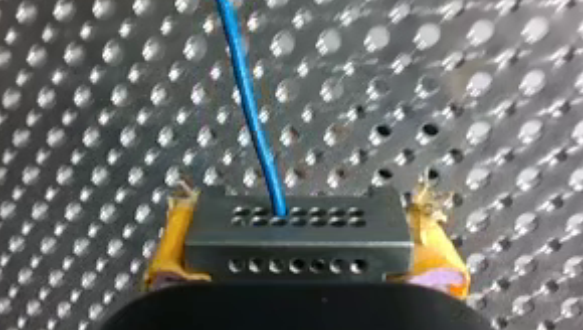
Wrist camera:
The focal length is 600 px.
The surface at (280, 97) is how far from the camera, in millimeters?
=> 262 mm
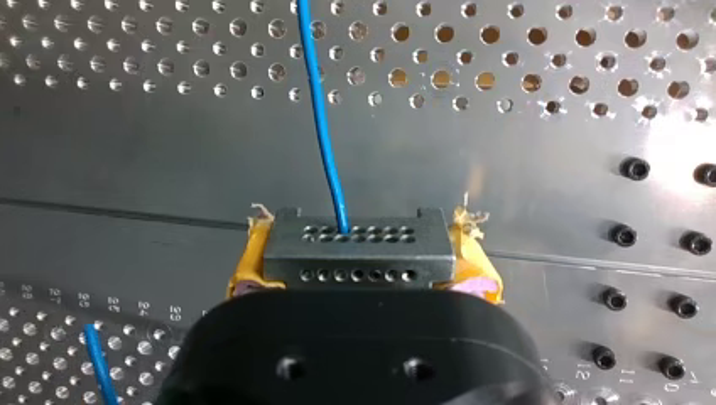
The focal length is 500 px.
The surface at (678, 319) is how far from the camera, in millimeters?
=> 236 mm
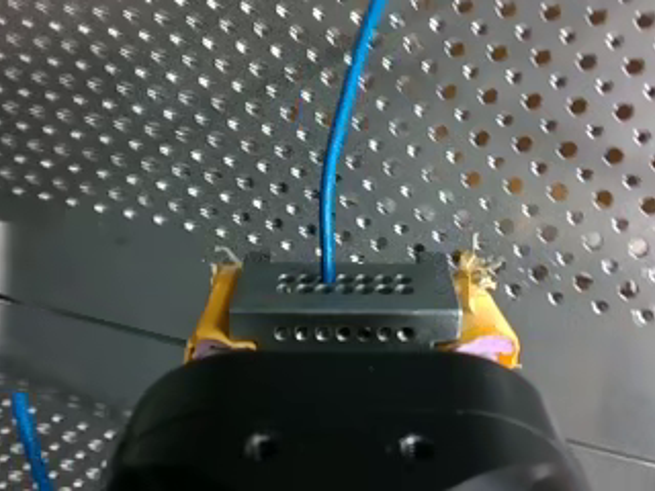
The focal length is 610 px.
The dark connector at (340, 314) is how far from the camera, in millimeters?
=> 109 mm
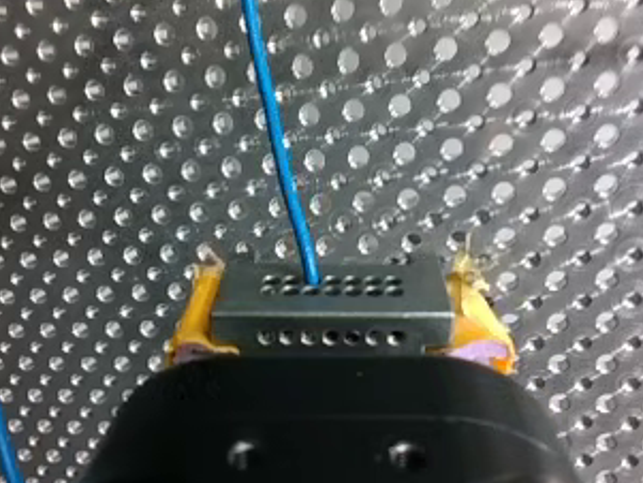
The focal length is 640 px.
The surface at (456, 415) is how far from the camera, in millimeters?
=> 77 mm
